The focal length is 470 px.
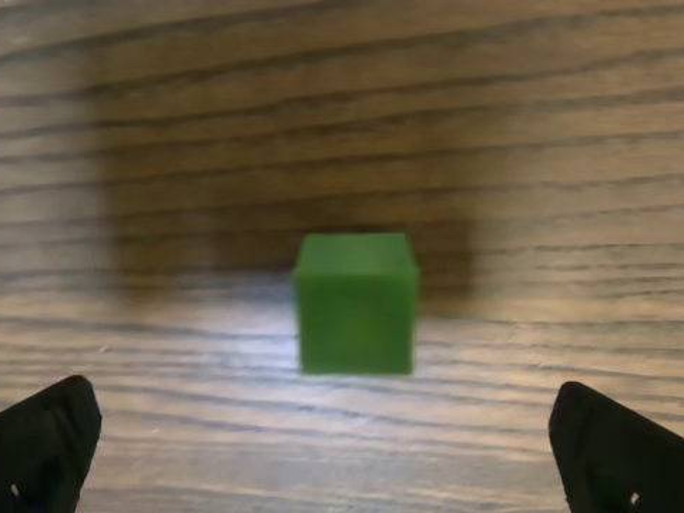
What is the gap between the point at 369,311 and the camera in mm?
102

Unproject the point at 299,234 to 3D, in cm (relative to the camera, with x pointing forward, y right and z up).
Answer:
(12.4, -1.1, 0.6)

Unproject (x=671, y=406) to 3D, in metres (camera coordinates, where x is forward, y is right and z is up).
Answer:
(0.141, 0.098, -0.045)

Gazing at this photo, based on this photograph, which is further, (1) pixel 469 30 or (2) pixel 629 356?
(2) pixel 629 356

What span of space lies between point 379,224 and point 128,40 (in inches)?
3.04

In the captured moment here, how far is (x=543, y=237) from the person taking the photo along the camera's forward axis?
12.6 centimetres

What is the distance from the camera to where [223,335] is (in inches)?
5.31

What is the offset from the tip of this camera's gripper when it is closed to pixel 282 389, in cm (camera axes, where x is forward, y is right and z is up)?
(4.1, -1.4, -0.9)

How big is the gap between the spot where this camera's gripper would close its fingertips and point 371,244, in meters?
0.040

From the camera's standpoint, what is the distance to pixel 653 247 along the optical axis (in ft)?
0.413

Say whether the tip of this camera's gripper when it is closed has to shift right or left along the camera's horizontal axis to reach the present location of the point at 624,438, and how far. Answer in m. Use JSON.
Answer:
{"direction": "right", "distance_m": 0.050}

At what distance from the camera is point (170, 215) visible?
0.409 feet

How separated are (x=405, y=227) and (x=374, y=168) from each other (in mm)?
17

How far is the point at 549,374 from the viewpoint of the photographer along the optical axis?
5.43 inches

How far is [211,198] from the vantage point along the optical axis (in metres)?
0.123

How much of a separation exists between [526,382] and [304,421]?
6.8 centimetres

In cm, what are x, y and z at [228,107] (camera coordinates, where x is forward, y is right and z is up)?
(11.7, -2.9, 3.8)

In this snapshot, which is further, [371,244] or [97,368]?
[97,368]

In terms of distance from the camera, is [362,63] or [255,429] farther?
[255,429]

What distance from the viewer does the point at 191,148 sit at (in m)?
0.120

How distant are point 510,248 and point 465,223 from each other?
0.015 m

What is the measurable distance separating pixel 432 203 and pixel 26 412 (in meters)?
0.098

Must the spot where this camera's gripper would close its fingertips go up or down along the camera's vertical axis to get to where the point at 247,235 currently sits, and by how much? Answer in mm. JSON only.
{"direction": "up", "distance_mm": 37}

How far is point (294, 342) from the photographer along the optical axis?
0.135 meters
